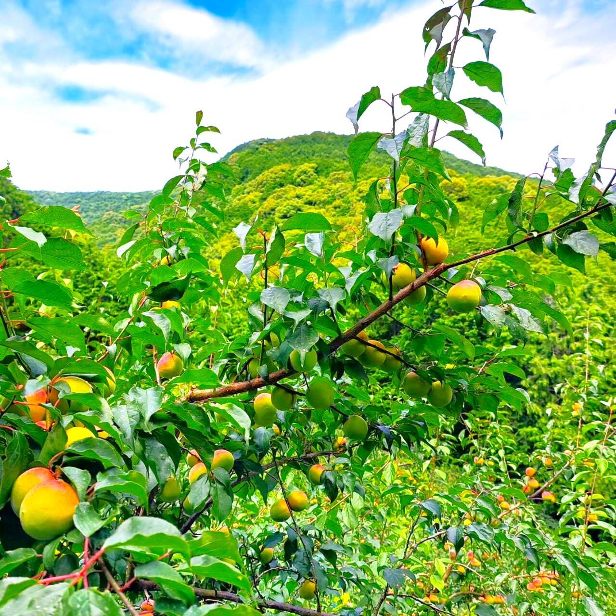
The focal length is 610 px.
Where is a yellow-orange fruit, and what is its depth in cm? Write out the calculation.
Position in the image: (48, 509)
Opposite edges: (28, 534), (69, 485)
Span in pixels = √((69 − 28)² + (534 − 485)²) = 64 px
Real span ≈ 5.7 cm
Depth = focal length × real span ÷ span in pixels = 610 × 5.7 ÷ 64 = 54.3 cm
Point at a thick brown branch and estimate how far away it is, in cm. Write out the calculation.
Position in the image: (383, 311)
Opposite edges: (189, 400), (608, 203)
Span in pixels = √((608 − 189)² + (400 − 203)²) = 463 px
Real span ≈ 62.7 cm
Depth = focal length × real span ÷ span in pixels = 610 × 62.7 ÷ 463 = 82.6 cm
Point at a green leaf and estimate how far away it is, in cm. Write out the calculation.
Position in the image: (147, 536)
Opposite edges: (107, 537), (184, 538)
Span in pixels = √((184 − 107)² + (538 − 537)²) = 77 px
Real span ≈ 5.5 cm
Depth = focal length × real span ÷ span in pixels = 610 × 5.5 ÷ 77 = 43.6 cm
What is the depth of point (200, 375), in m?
0.762
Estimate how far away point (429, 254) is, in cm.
85.9
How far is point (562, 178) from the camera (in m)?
0.782
